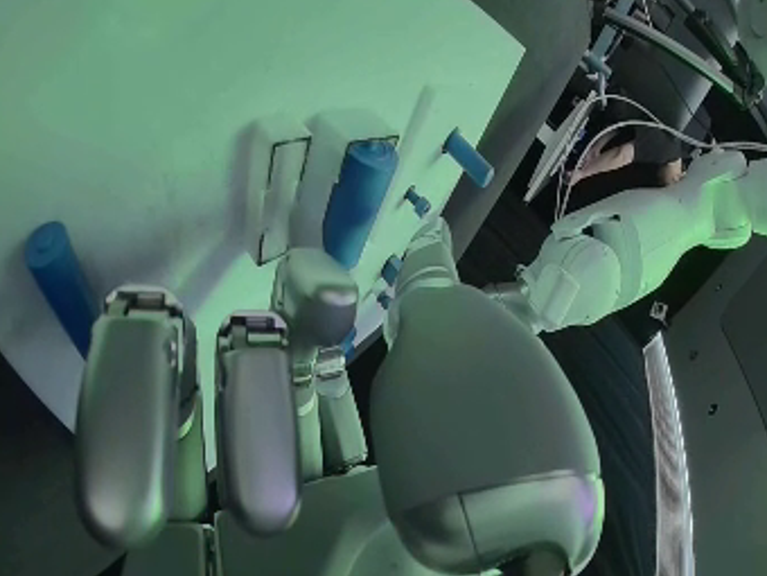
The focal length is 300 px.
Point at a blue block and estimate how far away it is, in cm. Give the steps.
Position in the image: (359, 197)
Edges: (333, 190), (380, 207)
Apparent size = sqrt((380 - 333)^2 + (207 - 190)^2) = 50 px
True size ≈ 2.5 cm
Depth = focal length * true size / apparent size = 300 * 2.5 / 50 = 15.0 cm
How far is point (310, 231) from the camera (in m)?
0.15
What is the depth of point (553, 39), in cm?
29.3
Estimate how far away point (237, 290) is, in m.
0.16
